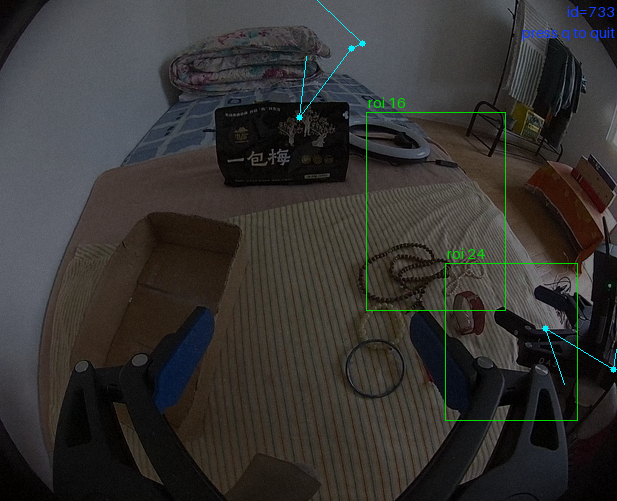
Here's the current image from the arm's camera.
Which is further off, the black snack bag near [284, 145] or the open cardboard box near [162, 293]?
black snack bag
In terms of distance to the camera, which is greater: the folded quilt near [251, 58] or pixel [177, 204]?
folded quilt near [251, 58]
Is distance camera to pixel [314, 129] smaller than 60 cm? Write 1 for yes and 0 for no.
1
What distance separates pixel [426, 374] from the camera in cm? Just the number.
22.6
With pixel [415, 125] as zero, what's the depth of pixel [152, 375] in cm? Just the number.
-64.7
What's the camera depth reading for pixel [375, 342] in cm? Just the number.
25.5
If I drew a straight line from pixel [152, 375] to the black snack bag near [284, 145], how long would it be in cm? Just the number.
39.7
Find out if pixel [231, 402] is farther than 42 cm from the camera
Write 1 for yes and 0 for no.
0
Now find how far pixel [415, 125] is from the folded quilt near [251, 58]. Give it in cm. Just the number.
76.2
